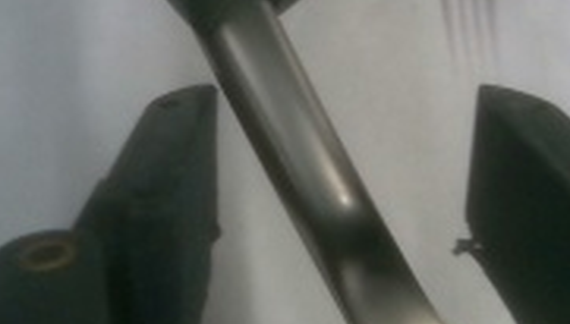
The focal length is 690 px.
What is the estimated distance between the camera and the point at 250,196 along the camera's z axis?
0.488 feet

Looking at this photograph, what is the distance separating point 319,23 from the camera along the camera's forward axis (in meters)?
0.166

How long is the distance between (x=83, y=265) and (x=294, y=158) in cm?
3.4

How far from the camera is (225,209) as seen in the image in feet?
0.477

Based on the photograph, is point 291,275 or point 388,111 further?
point 388,111

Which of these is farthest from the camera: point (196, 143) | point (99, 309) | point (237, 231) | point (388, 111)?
point (388, 111)

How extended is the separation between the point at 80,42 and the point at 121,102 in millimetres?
15

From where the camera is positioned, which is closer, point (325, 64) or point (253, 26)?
point (253, 26)

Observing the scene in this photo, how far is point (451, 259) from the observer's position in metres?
0.171

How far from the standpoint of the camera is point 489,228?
0.094 m

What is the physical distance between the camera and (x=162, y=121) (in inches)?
3.45

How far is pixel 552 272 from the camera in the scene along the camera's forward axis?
0.079 meters

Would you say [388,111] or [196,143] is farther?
[388,111]

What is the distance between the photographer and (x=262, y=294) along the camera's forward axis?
0.146 m

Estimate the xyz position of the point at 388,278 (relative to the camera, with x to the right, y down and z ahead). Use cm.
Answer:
(1.3, 1.5, 8.8)

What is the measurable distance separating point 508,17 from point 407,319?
0.137 meters

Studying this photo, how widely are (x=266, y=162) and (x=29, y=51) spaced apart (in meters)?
0.066

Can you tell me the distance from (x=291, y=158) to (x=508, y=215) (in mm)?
29

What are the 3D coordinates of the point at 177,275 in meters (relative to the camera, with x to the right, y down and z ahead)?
(-0.011, 0.012, 0.073)

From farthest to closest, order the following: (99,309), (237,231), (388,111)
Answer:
1. (388,111)
2. (237,231)
3. (99,309)

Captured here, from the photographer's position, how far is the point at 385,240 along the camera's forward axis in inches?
3.57

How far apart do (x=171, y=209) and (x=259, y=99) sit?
0.081 feet

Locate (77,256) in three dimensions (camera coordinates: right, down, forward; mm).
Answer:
(-20, 9, 66)
